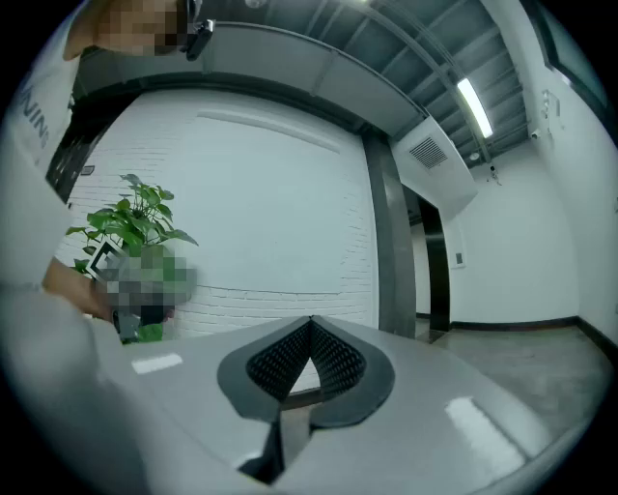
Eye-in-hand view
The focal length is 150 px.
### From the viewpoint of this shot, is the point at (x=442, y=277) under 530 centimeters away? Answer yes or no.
yes

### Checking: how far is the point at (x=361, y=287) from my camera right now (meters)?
1.316

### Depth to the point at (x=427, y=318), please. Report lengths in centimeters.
285.4

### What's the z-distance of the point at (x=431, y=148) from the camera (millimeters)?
1369

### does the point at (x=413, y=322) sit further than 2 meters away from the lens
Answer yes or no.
no

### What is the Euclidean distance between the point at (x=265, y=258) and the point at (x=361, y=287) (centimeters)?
91.5

